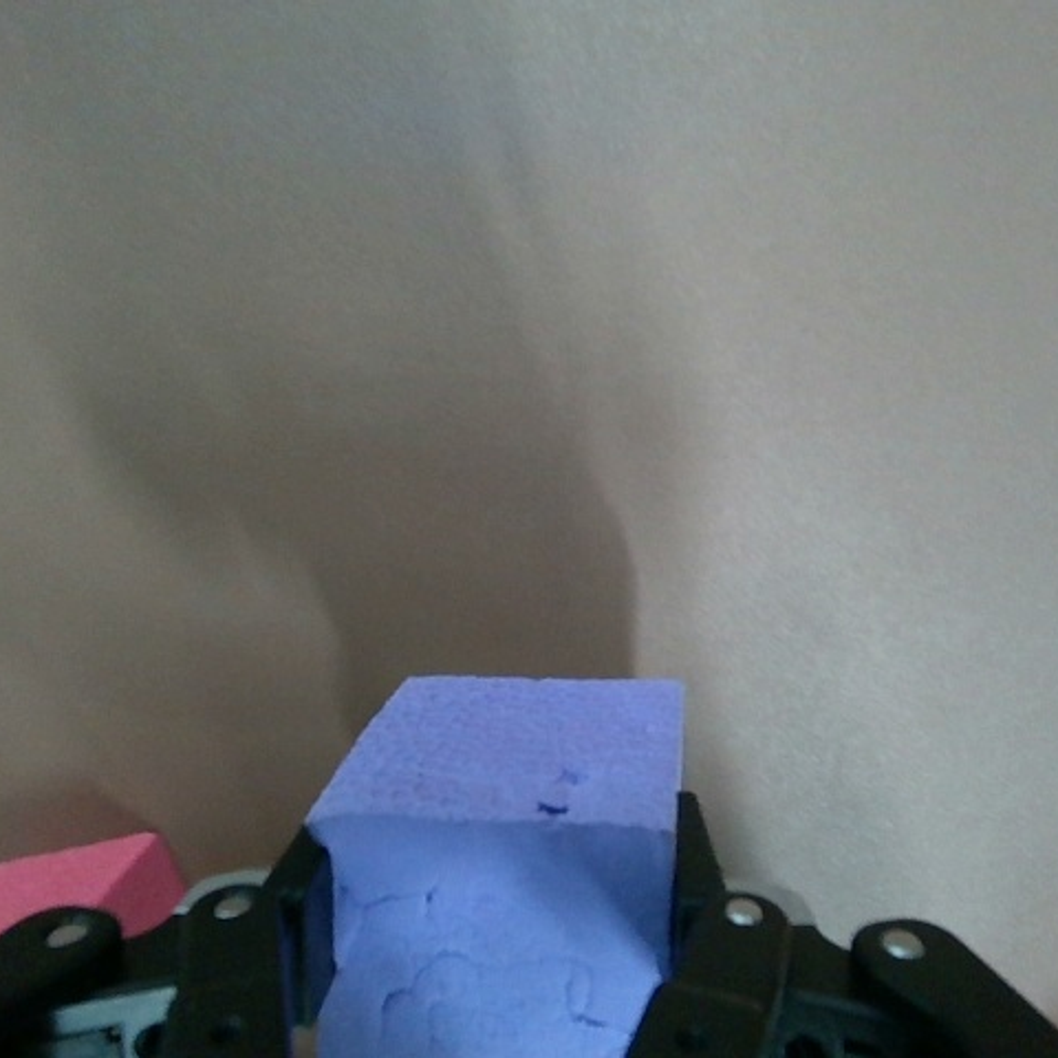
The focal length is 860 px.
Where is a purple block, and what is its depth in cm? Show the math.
Position in the image: (497, 821)
Opposite edges: (333, 867), (673, 867)
Span in the image = 673 − 333 = 340 px
Real span ≈ 5.2 cm
Depth = focal length × real span ÷ span in the image = 860 × 5.2 ÷ 340 = 13.2 cm
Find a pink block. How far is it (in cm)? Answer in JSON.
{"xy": [124, 876], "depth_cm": 22.1}
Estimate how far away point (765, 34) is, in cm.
17.6
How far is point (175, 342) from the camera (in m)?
0.200
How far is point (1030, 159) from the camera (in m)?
0.179
